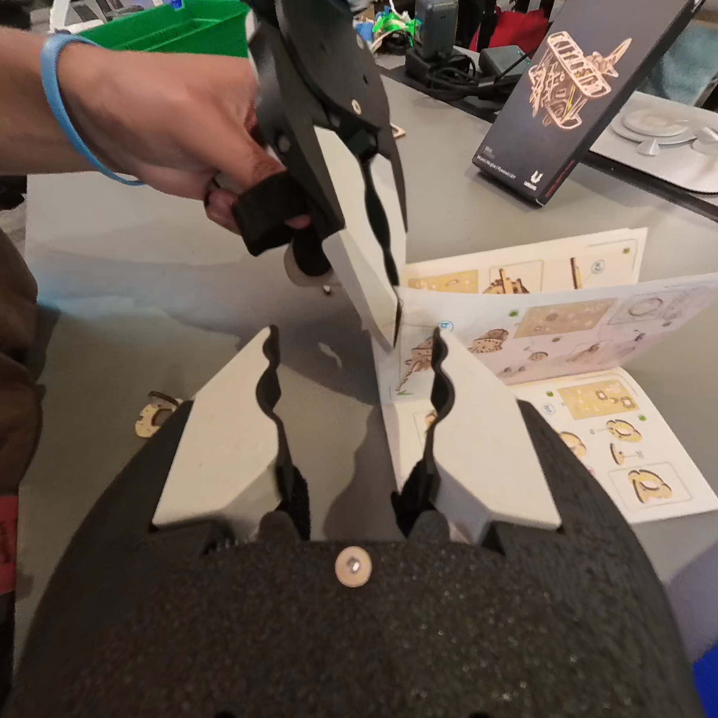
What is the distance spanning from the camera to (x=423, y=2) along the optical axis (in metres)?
0.436

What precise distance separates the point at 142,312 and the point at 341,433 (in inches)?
8.64

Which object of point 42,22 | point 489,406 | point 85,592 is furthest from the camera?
point 42,22

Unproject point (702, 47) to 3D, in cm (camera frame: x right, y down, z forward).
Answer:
(113.7, -103.3, 99.8)

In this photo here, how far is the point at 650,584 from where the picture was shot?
51 mm

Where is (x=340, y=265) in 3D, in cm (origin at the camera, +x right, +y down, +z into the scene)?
(-0.9, -4.3, 13.8)

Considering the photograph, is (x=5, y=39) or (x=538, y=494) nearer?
(x=538, y=494)

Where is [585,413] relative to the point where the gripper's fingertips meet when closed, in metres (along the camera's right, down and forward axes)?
(0.143, 0.049, 0.036)

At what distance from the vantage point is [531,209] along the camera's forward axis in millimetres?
303

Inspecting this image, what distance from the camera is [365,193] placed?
141mm

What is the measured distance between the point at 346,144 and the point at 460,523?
17.4cm

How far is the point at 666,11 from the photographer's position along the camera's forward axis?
0.701ft

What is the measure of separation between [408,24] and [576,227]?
57.9 centimetres

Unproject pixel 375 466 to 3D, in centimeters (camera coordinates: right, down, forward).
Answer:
(1.0, 6.6, 18.6)

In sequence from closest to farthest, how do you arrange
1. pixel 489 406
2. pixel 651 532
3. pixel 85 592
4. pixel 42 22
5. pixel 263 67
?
pixel 85 592
pixel 489 406
pixel 263 67
pixel 651 532
pixel 42 22

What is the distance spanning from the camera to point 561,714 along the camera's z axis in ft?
0.119

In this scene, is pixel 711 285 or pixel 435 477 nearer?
pixel 435 477

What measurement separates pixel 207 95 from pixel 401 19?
0.673m

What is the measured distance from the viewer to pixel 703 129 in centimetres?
33.0

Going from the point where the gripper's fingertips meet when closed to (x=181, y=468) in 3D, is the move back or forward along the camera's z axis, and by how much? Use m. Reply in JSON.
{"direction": "back", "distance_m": 0.082}

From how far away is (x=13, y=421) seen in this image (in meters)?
0.199

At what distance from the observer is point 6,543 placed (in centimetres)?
17.5

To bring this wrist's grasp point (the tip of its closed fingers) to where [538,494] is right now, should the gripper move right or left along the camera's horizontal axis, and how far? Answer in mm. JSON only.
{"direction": "right", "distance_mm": 39}

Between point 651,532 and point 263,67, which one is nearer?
point 263,67

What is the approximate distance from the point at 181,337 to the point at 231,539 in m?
0.232

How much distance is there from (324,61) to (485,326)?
0.134 meters

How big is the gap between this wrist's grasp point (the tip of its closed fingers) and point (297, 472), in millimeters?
100
